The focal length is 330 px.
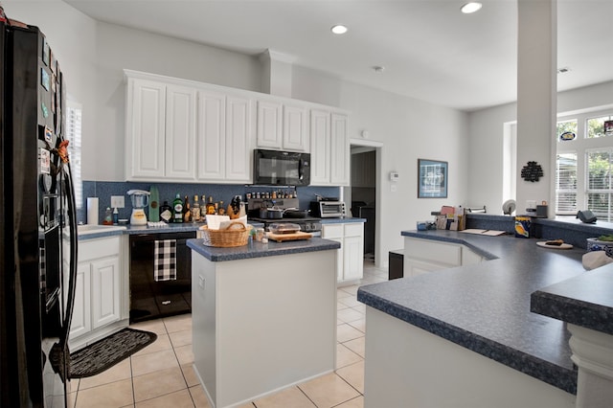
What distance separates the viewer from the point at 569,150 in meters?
5.79

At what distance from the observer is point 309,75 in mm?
4918

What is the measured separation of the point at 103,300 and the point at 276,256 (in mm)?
1840

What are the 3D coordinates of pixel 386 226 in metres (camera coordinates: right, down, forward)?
(1.38, 0.39, 5.73)

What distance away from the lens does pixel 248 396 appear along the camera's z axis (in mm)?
1978

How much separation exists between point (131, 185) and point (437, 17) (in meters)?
3.72

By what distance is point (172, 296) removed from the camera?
327cm

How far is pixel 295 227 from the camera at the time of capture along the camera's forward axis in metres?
2.37

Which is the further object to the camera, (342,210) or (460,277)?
(342,210)

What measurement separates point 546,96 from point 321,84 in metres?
3.11

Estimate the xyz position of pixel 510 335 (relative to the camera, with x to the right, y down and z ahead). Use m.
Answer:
(0.49, 0.32, 0.79)

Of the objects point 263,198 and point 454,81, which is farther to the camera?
point 454,81

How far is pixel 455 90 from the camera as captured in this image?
18.9ft

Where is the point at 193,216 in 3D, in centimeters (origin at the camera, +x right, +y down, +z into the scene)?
(-130, 15, 384)

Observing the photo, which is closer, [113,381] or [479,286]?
[479,286]

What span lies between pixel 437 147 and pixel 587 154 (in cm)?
238

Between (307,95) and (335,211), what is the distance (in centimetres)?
177

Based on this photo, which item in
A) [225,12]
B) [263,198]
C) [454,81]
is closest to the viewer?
[225,12]

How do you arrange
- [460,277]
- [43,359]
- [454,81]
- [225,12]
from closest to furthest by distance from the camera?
[43,359]
[460,277]
[225,12]
[454,81]

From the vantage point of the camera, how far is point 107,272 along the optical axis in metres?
2.89

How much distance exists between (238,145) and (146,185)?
3.70ft

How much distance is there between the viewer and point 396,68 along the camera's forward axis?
4785 millimetres

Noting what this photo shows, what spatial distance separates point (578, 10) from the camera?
10.8 feet
